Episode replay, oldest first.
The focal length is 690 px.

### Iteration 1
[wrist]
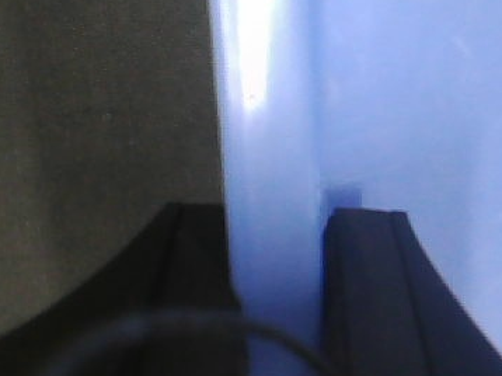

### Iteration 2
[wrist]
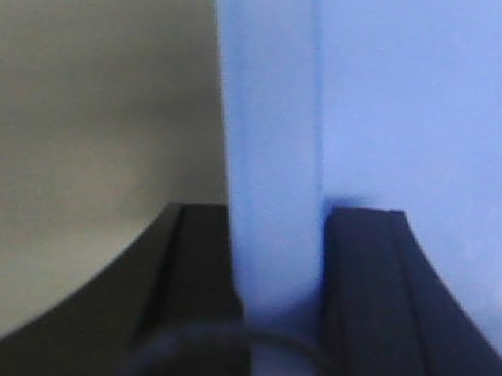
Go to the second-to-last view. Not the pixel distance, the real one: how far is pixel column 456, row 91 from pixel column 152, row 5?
Roughly 21.2 cm.
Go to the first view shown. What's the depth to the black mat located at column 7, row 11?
Roughly 32.5 cm.
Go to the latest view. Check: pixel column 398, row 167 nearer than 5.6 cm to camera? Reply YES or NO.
NO.
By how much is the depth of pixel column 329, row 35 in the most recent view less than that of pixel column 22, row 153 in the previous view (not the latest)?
19.6 cm.
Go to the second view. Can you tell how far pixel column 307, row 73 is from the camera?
Roughly 8.0 cm.
